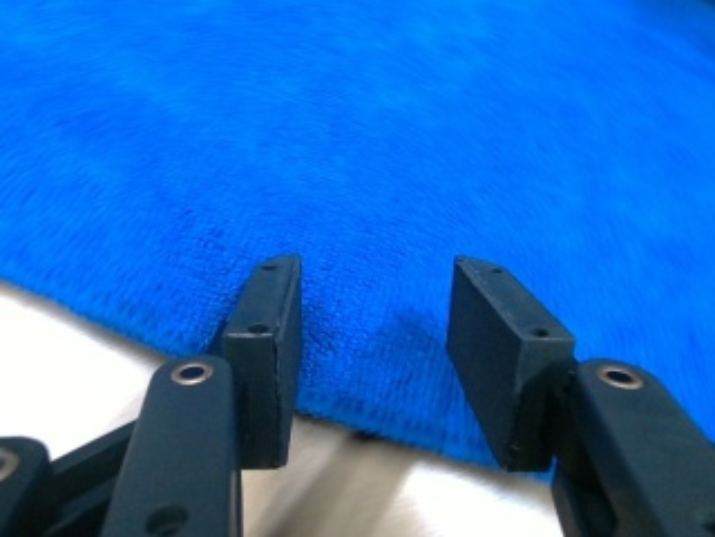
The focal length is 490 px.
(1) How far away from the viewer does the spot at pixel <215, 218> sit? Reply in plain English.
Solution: The depth is 5.2 in.
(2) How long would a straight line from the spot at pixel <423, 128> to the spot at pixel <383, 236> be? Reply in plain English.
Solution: Approximately 2.1 in.
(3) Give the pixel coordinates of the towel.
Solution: <360, 135>
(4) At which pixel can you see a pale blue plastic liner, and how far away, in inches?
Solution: I don't see the pale blue plastic liner anywhere in the frame.
